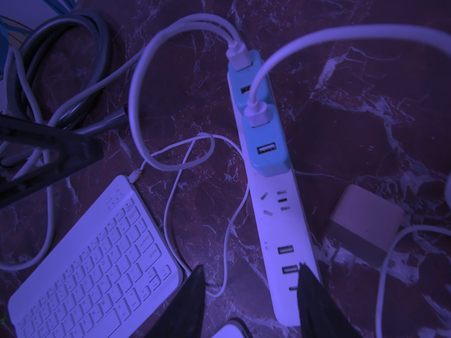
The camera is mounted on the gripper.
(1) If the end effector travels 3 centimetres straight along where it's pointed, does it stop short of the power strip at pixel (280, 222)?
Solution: Yes
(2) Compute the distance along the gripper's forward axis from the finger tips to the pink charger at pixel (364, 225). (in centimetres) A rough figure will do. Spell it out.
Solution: Five centimetres
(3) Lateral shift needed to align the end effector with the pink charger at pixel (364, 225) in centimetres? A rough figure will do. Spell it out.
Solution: Right: eight centimetres
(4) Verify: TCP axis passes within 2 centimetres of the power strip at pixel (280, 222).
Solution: No
